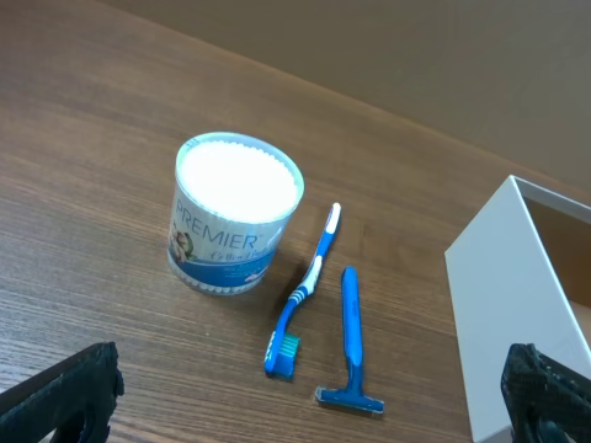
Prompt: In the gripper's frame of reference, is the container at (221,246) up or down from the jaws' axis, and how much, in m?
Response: The gripper's vertical error to the container at (221,246), expressed in its own frame, is 0.046 meters down.

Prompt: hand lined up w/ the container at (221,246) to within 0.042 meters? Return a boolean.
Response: false

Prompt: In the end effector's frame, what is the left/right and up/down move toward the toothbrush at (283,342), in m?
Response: Move 0.019 meters to the left and 0.108 meters down.

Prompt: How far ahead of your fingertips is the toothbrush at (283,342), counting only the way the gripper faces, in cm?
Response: Approx. 12.4 centimeters.

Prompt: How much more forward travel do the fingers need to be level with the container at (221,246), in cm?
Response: About 13.7 centimeters along the axis.

